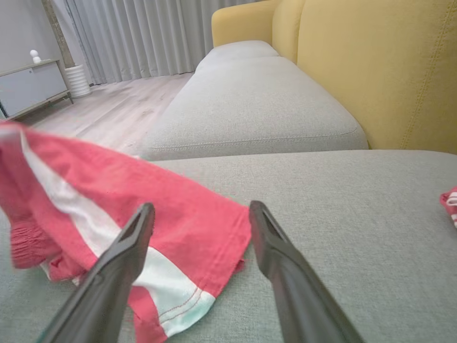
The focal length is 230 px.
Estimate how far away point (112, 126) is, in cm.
182.8
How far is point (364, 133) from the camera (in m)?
0.53
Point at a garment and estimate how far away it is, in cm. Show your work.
Position in the image: (107, 191)
Endpoints: (58, 280), (119, 153)
Size in the image = √((119 - 58)² + (280 - 153)²) = 141 px
Real size ≈ 13.1 cm
Distance = focal length · real size / size in the image = 230 · 13.1 / 141 = 21.4 cm
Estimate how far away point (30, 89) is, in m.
2.18
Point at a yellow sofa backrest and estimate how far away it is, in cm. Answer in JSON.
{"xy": [392, 72], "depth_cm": 45.3}
